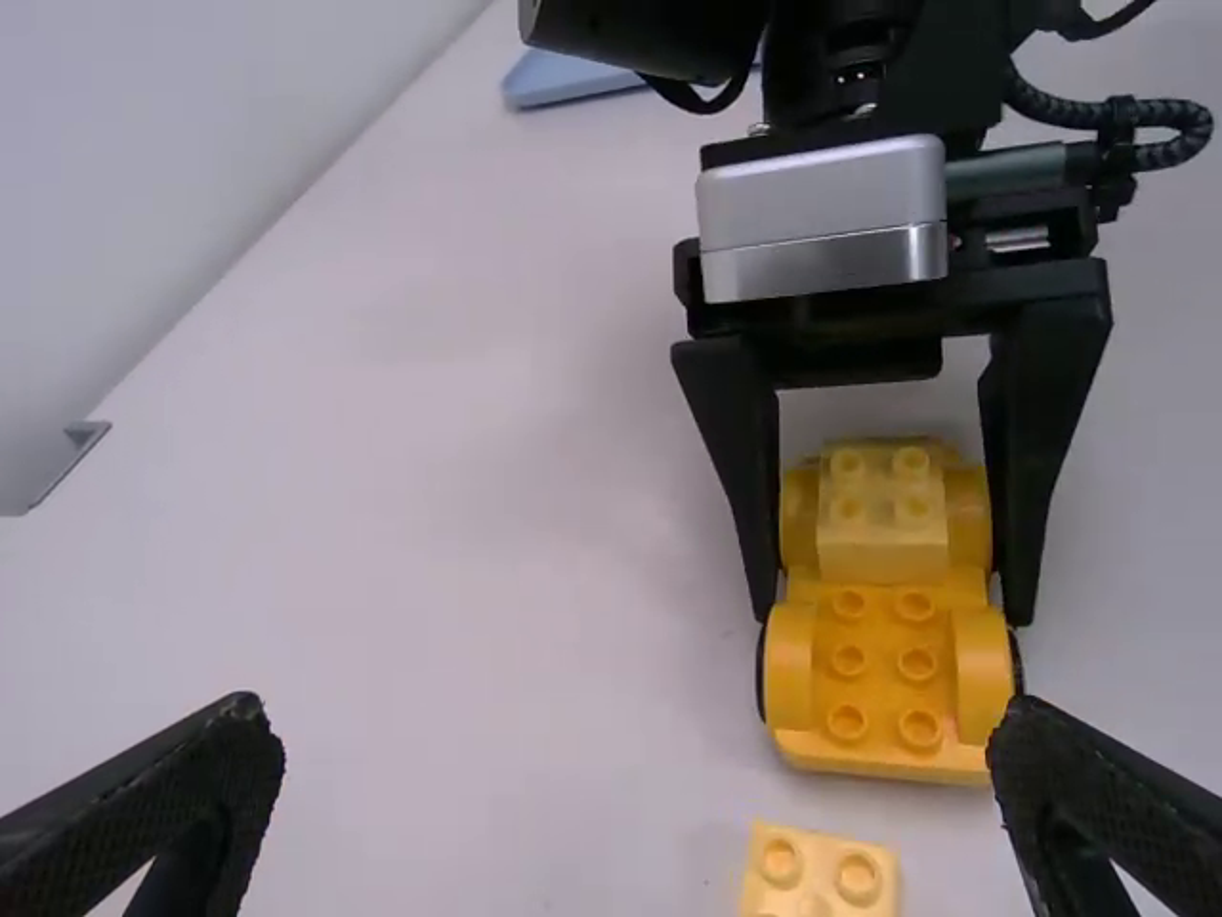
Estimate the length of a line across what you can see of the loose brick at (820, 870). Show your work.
Physical size ≈ 3.2 cm
Edge pixels: (745, 870), (900, 870)
Apparent size = 900 − 745 = 155 px
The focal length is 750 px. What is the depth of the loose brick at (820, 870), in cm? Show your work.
Distance from the camera = focal length × physical size ÷ apparent size = 750 × 3.2 ÷ 155 = 15.5 cm
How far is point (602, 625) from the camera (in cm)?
23.9
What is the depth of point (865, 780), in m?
0.187
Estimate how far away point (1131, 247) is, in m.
0.288
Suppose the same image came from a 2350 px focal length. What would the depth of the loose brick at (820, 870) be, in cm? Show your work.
Distance from the camera = focal length × physical size ÷ apparent size = 2350 × 3.2 ÷ 155 = 48.5 cm
